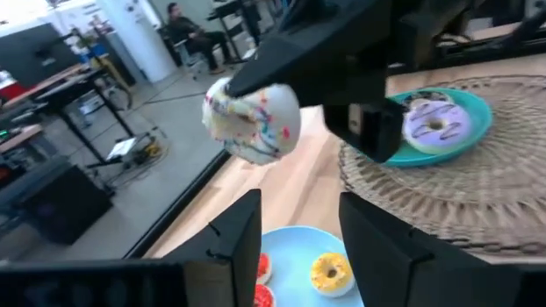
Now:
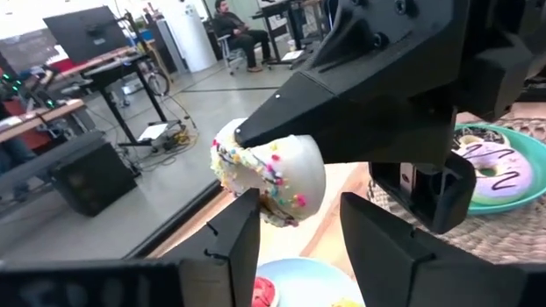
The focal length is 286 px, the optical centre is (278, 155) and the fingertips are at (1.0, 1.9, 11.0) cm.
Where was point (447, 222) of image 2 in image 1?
[386, 151]
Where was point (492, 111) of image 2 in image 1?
[412, 59]
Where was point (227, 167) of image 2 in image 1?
[220, 118]
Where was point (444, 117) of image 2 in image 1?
[381, 66]
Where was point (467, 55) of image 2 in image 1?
[394, 17]
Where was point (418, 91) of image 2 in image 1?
[363, 46]
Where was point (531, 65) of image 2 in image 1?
[437, 24]
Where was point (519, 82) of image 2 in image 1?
[429, 37]
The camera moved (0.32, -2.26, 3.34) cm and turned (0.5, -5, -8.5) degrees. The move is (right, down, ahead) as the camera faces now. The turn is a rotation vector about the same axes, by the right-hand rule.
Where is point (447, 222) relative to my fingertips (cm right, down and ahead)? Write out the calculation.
In image 1: (386, 151)
Lens distortion: small
Corrected for the turn = (386, 151) rotated by (-0.5, 5, 8.5) degrees = (415, 172)
Disparity in y = 172 − 222 = -50 px
Pixels from centre = 172 − 155 = 17 px
Depth = (focal length × move down − pixels from centre × move ahead) ÷ disparity = (286 × (-2.26) − 17 × 3.34) ÷ (-50) = (-646.36 − 56.78) ÷ (-50) = -703.14 ÷ (-50) = 14.1 cm
Right of the camera = (x − centre x) × depth ÷ focal length = (447 − 278) × 14.1 ÷ 286 = 8.3 cm
Down from the camera = (y − centre y) × depth ÷ focal length = (222 − 155) × 14.1 ÷ 286 = 3.3 cm
From the fingertips = (right, down, depth) − fingertips = (8.3, 3.3, 14.1) − (1.0, 1.9, 11.0) = (7.3, 1.4, 3.1) cm
Between the fingers? no
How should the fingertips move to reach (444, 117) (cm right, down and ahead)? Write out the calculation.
In image 1: (381, 66)
Lens distortion: small
Corrected for the turn = (381, 66) rotated by (-0.5, 5, 8.5) degrees = (422, 84)
Disparity in y = 84 − 117 = -33 px
Pixels from centre = 84 − 155 = -71 px
Depth = (focal length × move down − pixels from centre × move ahead) ÷ disparity = (286 × (-2.26) − (-71) × 3.34) ÷ (-33) = (-646.36 − (-237.14)) ÷ (-33) = -409.22 ÷ (-33) = 12.4 cm
Right of the camera = (x − centre x) × depth ÷ focal length = (444 − 278) × 12.4 ÷ 286 = 7.2 cm
Down from the camera = (y − centre y) × depth ÷ focal length = (117 − 155) × 12.4 ÷ 286 = -1.6 cm
From the fingertips = (right, down, depth) − fingertips = (7.2, -1.6, 12.4) − (1.0, 1.9, 11.0) = (6.2, -3.5, 1.4) cm
Between the fingers? no
